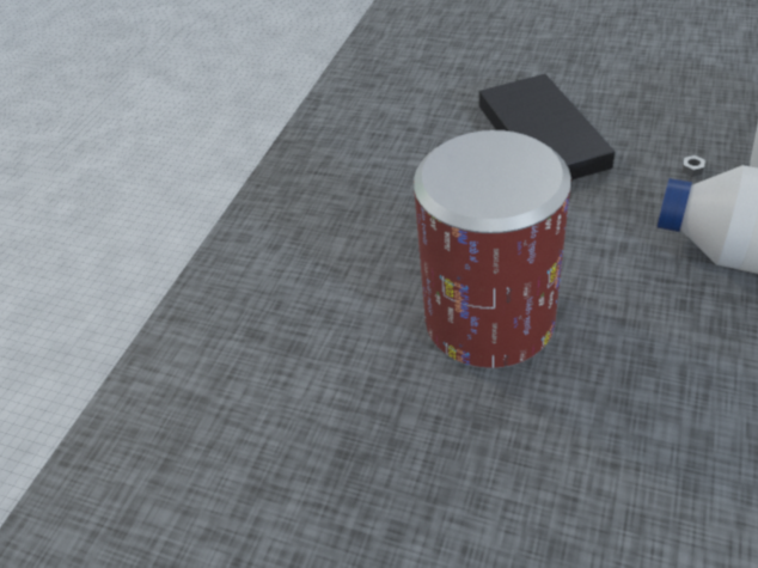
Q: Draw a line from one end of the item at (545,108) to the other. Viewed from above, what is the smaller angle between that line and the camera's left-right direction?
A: 73°
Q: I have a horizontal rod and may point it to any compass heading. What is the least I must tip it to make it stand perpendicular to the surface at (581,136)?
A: 90°
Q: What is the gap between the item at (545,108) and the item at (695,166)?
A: 4.5 centimetres
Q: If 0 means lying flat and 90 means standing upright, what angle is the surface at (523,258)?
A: 90°
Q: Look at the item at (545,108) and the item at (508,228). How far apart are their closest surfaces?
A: 8.4 centimetres
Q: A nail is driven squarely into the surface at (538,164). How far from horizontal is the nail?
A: 90°
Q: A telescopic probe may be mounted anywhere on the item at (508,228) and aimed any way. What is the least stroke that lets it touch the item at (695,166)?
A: 14.8 centimetres
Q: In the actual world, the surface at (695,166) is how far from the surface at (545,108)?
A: 11.2 centimetres
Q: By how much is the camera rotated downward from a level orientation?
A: 47°
